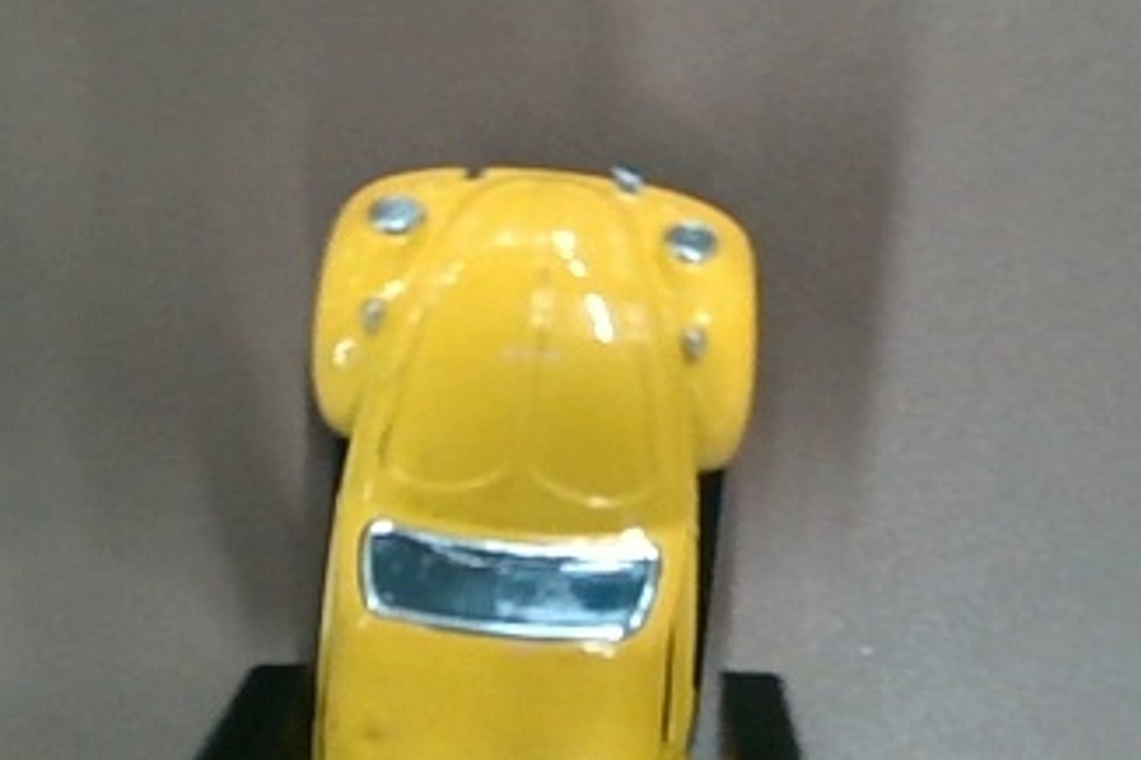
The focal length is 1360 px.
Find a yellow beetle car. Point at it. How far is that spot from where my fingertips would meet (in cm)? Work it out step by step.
Where the fingertips would meet: pixel (521, 744), depth ≈ 16.4 cm
Yellow beetle car: pixel (516, 618), depth ≈ 12.9 cm
Forward = object depth − fingertip depth = 12.9 − 16.4 = -3.5 cm
Right of the fingertips ≈ 0.2 cm
Down from the fingertips ≈ -2.5 cm
Distance = √(forward² + right² + down²) = √((-3.5)² + 0.2² + (-2.5)²) = 4.3 cm
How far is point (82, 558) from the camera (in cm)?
16.3
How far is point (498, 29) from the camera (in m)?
0.149
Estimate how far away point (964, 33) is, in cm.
14.9
